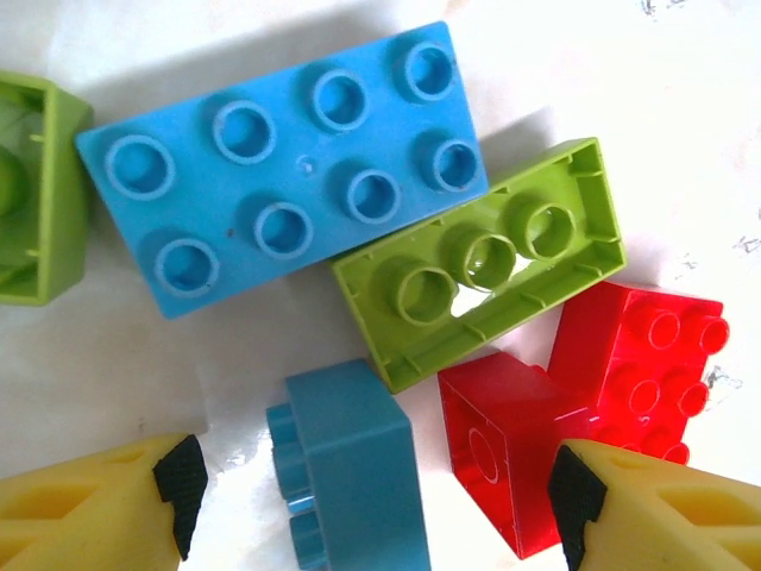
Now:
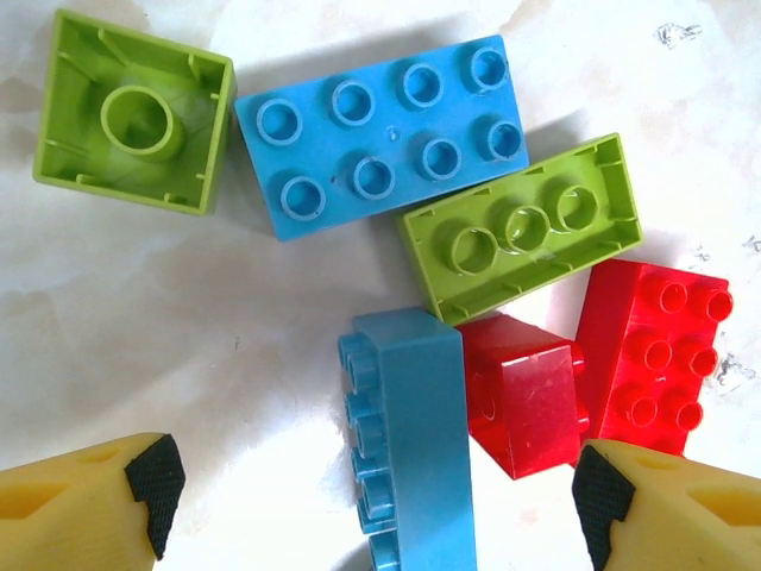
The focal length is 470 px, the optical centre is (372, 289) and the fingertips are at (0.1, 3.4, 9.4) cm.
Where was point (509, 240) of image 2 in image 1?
[468, 277]
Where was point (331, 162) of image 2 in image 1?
[224, 211]
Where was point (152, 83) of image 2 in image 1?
out of view
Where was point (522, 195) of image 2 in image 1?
[482, 220]
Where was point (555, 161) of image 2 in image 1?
[521, 178]
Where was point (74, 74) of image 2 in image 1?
out of view
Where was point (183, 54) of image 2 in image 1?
out of view
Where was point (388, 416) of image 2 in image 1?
[322, 522]
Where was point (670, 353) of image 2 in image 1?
[657, 394]
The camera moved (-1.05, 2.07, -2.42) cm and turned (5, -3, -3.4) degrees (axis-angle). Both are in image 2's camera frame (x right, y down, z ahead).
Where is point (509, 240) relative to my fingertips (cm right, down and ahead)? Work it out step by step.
Same point in image 1: (468, 277)
Lens distortion: small
Without the rotation = (468, 277) rotated by (-5, 3, 3.4) degrees = (493, 325)
Parallax in y = 325 - 240 = 85 px
Pixels from centre = 325 - 289 = 36 px
Depth = (focal length × move down - pixels from centre × move ahead) / parallax = (470 × 2.07 - 36 × (-2.42)) / 85 = (972.9 - (-87.12)) / 85 = 1060.02 / 85 = 12.5 cm
Right of the camera = (x - centre x) × depth / focal length = (509 - 372) × 12.5 / 470 = 3.6 cm
Down from the camera = (y - centre y) × depth / focal length = (240 - 289) × 12.5 / 470 = -1.3 cm
From the fingertips = (right, down, depth) - fingertips = (3.6, -1.3, 12.5) - (0.1, 3.4, 9.4) = (3.5, -4.7, 3.1) cm
If I closed now, would that point be between the fingertips? no
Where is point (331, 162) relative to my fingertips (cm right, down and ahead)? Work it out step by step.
Same point in image 1: (224, 211)
Lens distortion: small
Without the rotation = (224, 211) rotated by (-5, 3, 3.4) degrees = (256, 246)
Parallax in y = 246 - 162 = 84 px
Pixels from centre = 246 - 289 = -43 px
Depth = (focal length × move down - pixels from centre × move ahead) / parallax = (470 × 2.07 - (-43) × (-2.42)) / 84 = (972.9 - 104.06) / 84 = 868.84 / 84 = 10.3 cm
Right of the camera = (x - centre x) × depth / focal length = (331 - 372) × 10.3 / 470 = -0.9 cm
Down from the camera = (y - centre y) × depth / focal length = (162 - 289) × 10.3 / 470 = -2.8 cm
From the fingertips = (right, down, depth) - fingertips = (-0.9, -2.8, 10.3) - (0.1, 3.4, 9.4) = (-1.0, -6.2, 0.9) cm
If I closed now, would that point be between the fingertips? no
